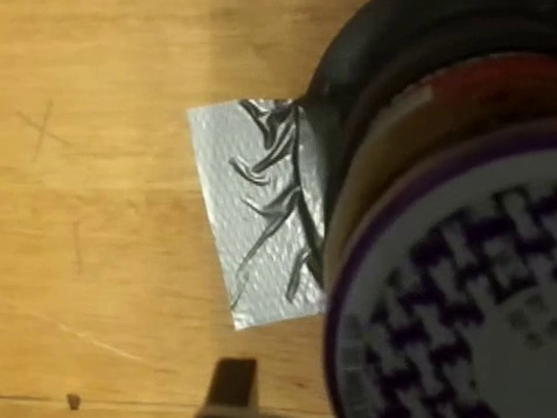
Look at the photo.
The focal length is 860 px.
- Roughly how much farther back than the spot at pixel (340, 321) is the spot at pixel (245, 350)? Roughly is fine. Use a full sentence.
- The distance from the camera to the spot at pixel (245, 350) exceeds that to the spot at pixel (340, 321) by 6 inches.
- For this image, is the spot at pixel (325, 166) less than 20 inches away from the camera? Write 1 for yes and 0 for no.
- 1
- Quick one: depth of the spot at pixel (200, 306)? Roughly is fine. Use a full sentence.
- In this image, the depth of the spot at pixel (200, 306) is roughly 11 inches.
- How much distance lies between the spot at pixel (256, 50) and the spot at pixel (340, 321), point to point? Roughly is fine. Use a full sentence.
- From the spot at pixel (256, 50) to the spot at pixel (340, 321) it is 6 inches.
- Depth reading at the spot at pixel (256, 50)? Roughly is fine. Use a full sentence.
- The distance between the lens and the spot at pixel (256, 50) is 10 inches.
